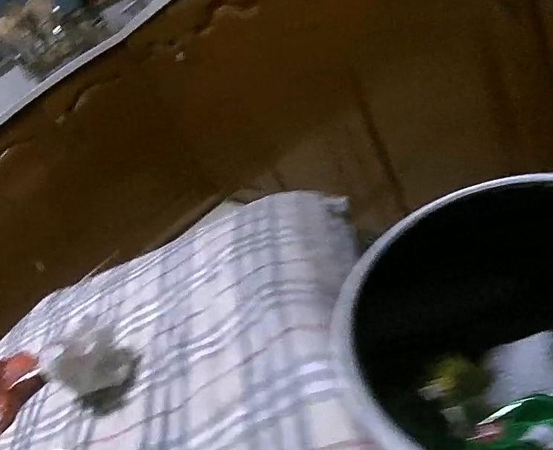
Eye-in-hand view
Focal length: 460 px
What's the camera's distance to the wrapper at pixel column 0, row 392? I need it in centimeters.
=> 33.6
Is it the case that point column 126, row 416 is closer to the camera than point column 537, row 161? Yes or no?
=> Yes.
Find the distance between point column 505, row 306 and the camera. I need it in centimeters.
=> 26.5
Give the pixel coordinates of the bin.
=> column 405, row 448
